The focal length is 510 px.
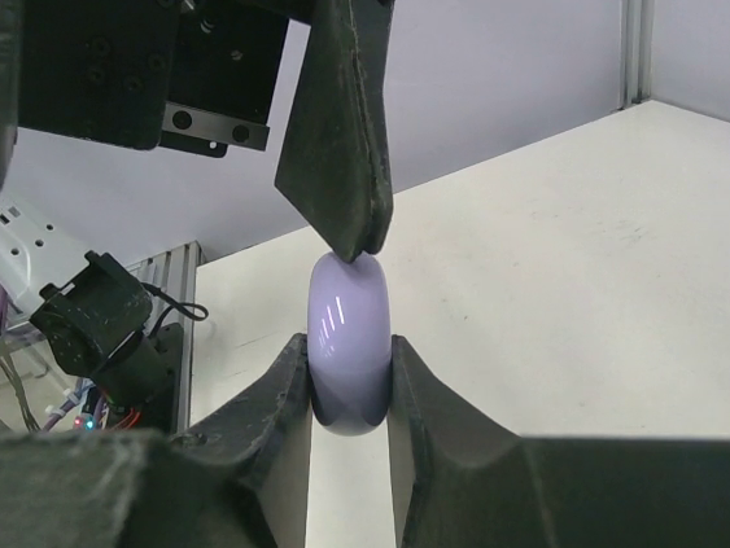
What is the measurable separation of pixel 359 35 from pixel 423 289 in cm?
40.1

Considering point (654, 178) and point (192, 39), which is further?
point (654, 178)

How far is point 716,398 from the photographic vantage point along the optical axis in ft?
1.12

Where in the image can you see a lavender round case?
(350, 328)

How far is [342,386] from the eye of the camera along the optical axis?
11.2cm

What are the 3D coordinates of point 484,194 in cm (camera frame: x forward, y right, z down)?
(64.6, 15.1, -10.0)

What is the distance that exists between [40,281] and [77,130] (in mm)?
307

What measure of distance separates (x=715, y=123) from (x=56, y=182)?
86.6 cm

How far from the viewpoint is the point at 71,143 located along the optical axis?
0.66 meters

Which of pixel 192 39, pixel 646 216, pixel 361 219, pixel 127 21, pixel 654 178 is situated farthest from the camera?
pixel 654 178

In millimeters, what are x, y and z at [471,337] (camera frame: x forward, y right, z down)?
(448, 94, 57)

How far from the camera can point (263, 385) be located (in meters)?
0.10

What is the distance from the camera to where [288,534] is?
0.272 ft

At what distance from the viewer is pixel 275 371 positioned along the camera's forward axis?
11.2cm

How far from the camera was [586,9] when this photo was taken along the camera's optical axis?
73.2 centimetres

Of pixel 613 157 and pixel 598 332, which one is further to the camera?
pixel 613 157

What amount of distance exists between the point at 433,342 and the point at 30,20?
37.9cm

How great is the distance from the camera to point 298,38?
25.65 inches
